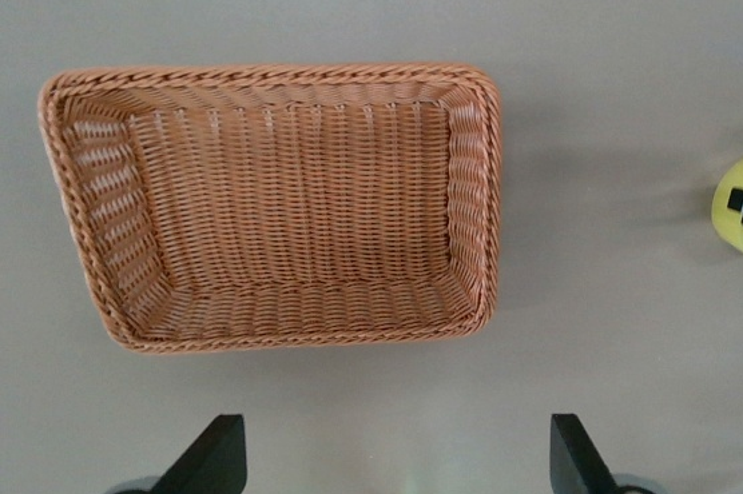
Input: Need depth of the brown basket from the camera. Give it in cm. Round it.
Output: 43 centimeters
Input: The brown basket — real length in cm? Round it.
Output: 34 centimeters
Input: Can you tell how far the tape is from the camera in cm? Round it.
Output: 50 centimeters
